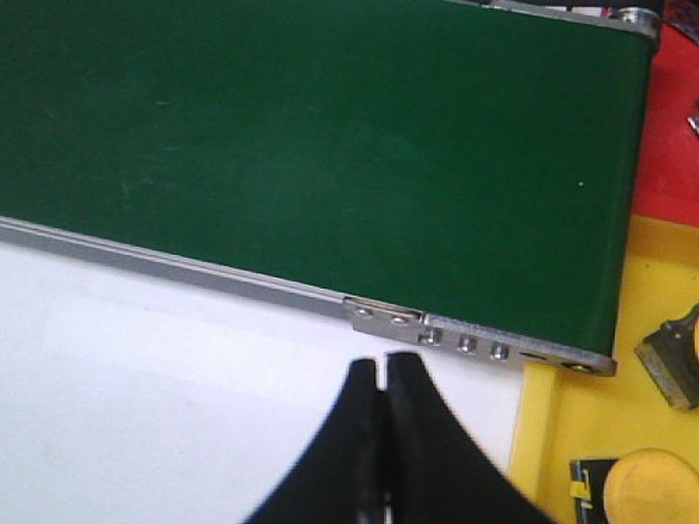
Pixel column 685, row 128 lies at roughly 366 mm from the camera.
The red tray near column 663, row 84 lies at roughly 374 mm from the camera.
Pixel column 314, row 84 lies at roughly 314 mm from the camera.
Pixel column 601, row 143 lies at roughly 297 mm from the camera.
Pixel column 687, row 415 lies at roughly 332 mm from the camera.
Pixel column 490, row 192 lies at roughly 295 mm from the camera.
